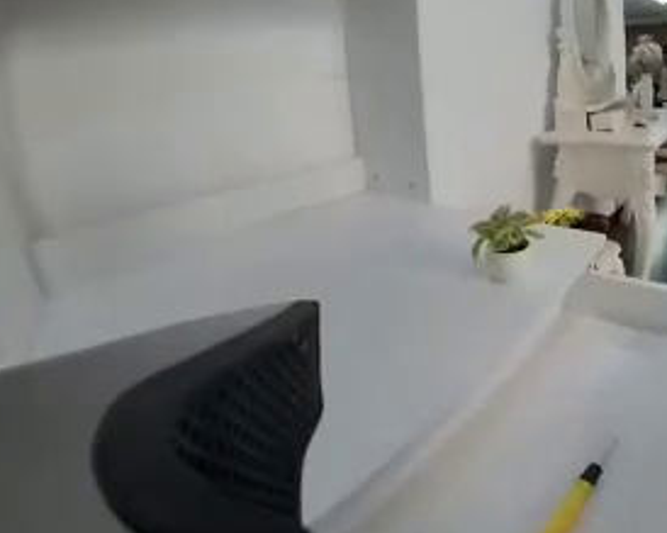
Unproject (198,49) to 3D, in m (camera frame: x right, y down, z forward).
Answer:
(-0.287, -0.374, 0.668)

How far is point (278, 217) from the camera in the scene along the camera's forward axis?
0.813m

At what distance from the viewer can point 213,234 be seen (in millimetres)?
770

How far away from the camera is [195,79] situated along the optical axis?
0.687m

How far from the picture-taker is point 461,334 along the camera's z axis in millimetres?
380

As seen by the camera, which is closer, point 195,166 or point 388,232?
point 388,232

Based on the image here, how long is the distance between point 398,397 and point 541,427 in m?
0.185

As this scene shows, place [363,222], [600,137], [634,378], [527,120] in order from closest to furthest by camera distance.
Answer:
[634,378] → [363,222] → [600,137] → [527,120]

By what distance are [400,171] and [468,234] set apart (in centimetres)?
27.1

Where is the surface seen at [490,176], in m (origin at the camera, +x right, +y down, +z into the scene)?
(0.504, -0.282, 1.134)

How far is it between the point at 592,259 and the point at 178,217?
702 mm

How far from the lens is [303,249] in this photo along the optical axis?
65.8 centimetres

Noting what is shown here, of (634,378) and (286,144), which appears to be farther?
(286,144)

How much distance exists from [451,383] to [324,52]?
73.6 cm

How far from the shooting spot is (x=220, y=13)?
0.654m

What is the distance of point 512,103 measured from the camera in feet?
3.546

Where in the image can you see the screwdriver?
(561,524)

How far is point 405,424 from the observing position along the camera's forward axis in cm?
30.8
